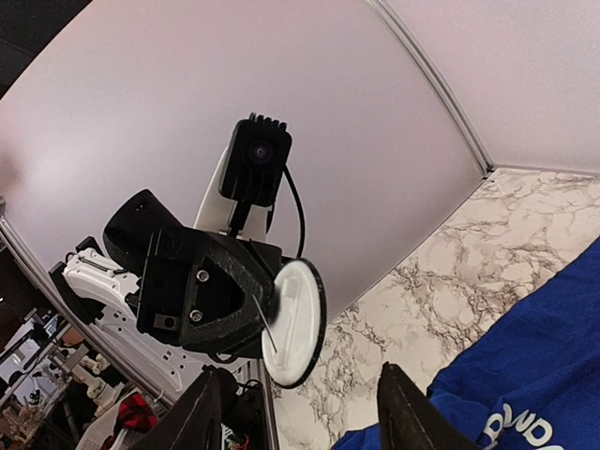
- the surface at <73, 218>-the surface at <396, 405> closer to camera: surface at <396, 405>
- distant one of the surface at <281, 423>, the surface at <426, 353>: surface at <281, 423>
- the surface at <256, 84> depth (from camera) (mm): 631
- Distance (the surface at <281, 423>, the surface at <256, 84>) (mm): 651
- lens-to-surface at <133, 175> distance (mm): 623
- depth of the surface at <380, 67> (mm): 665
